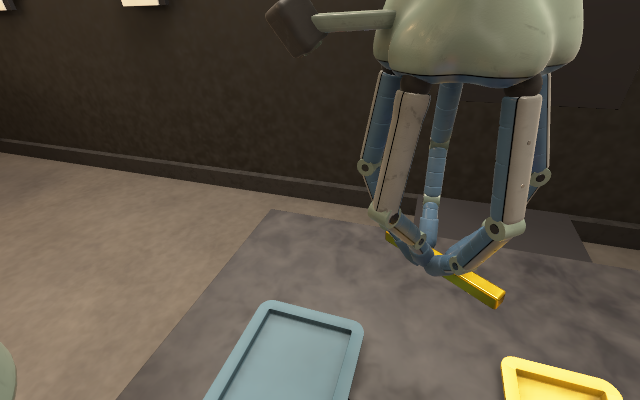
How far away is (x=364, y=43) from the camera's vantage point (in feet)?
5.15

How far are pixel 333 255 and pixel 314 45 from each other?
38.1 cm

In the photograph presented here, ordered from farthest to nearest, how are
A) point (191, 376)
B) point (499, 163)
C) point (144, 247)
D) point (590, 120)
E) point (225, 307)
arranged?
point (144, 247), point (590, 120), point (225, 307), point (191, 376), point (499, 163)

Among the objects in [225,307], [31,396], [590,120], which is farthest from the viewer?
[590,120]

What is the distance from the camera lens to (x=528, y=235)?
0.99 metres

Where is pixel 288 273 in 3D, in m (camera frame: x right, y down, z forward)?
(-0.046, 0.107, 0.474)

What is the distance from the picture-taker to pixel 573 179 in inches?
62.41

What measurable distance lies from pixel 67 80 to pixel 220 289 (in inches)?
105.21

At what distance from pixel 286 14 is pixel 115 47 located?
7.983 feet

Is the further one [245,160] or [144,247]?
[245,160]

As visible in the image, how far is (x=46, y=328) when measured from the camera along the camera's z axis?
133.5 cm

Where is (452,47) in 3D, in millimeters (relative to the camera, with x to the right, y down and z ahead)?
(54, -63, 134)

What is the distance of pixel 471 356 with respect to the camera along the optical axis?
0.36m

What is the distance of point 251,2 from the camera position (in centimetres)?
163.8

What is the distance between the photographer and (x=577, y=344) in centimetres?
36.6

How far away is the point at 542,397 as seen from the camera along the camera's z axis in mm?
317

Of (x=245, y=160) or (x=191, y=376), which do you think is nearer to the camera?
(x=191, y=376)

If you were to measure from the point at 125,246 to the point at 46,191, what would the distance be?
1091mm

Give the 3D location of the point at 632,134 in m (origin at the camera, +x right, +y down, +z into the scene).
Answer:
(1.359, -0.285, 1.416)

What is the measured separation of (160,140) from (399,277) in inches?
90.85

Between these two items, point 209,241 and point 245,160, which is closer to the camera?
point 209,241

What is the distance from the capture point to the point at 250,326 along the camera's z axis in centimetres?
38.6

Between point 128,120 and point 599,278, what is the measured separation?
265.3cm
